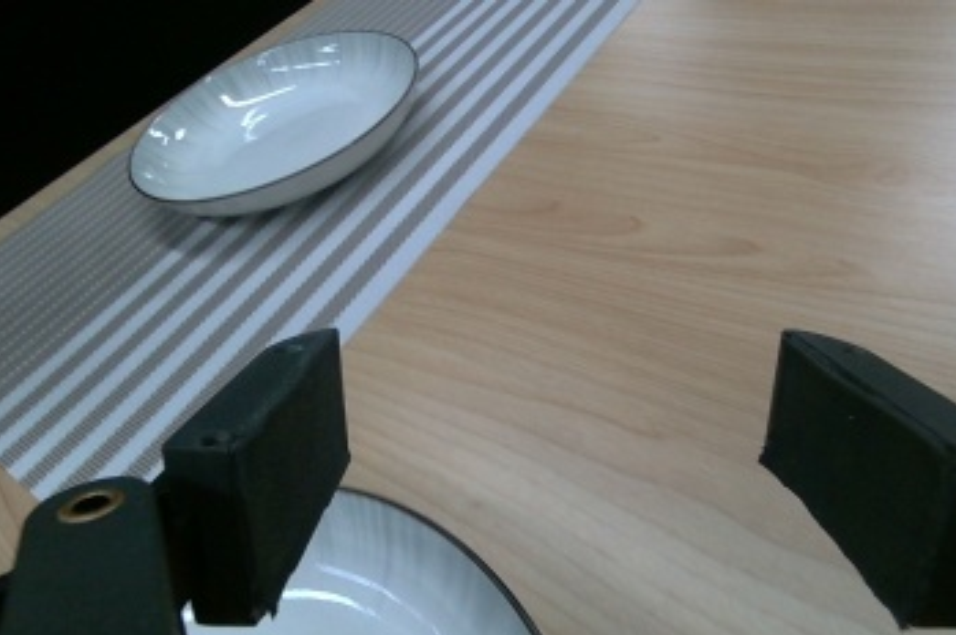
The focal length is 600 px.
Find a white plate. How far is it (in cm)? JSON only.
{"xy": [286, 119], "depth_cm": 39.8}
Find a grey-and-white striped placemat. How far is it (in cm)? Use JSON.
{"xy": [97, 327], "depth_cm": 30.3}
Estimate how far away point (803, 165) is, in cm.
26.1
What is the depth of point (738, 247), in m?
0.239
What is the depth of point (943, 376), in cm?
18.5
